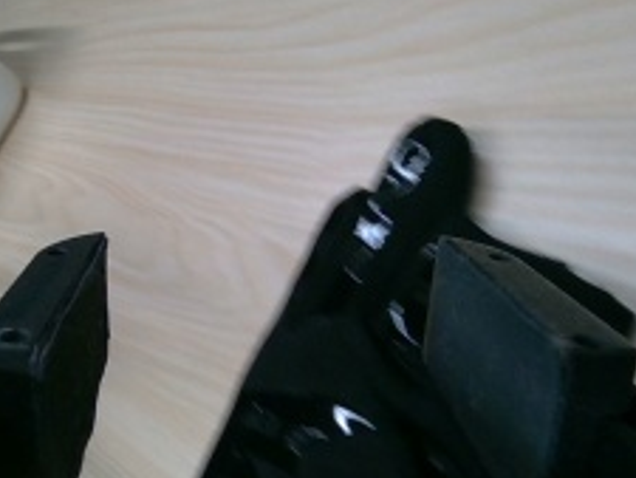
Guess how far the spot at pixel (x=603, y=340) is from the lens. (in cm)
7.4 centimeters, roughly.
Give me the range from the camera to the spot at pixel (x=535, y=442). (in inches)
About 3.1 inches from the camera.
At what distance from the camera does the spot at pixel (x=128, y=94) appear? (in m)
0.354 meters or so.
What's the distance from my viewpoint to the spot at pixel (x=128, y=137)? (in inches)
I'd estimate 13.0 inches.
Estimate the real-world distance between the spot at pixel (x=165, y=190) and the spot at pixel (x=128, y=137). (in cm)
My estimate is 6.1 centimeters.
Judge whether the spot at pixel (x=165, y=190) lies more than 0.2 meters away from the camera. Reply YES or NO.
YES
